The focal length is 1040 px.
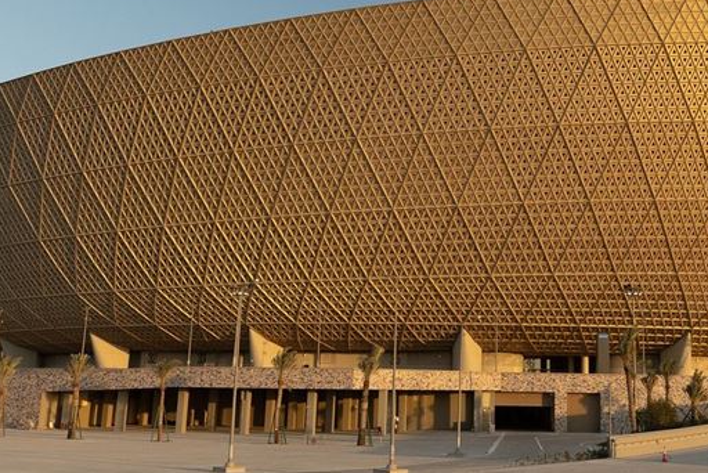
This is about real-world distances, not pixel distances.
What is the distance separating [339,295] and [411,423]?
8.78 metres

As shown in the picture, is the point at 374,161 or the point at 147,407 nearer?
the point at 374,161

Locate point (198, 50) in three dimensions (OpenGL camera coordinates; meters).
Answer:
(-9.33, 11.36, -64.35)

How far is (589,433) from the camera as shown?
2285 inches

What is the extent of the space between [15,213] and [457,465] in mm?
46045

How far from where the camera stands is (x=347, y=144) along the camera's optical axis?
59.8 meters

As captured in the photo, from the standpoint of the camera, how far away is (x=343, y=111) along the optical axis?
2351 inches

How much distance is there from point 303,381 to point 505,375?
11.9m

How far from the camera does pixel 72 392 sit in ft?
205

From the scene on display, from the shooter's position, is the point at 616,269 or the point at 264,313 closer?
the point at 616,269

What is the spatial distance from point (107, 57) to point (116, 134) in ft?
16.7

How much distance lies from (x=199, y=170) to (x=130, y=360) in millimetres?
19342

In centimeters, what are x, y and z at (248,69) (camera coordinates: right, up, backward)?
(-617, 992, -6245)

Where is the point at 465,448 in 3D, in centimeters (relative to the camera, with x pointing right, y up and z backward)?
(522, -969, -4901)

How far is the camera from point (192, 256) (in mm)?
66198

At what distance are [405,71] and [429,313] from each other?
557 inches

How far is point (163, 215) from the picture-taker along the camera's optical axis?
66594mm

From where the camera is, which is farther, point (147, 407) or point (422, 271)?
point (147, 407)

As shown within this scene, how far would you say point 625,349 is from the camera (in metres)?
52.2

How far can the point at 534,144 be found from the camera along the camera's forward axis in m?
55.5

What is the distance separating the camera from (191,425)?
69.4 metres
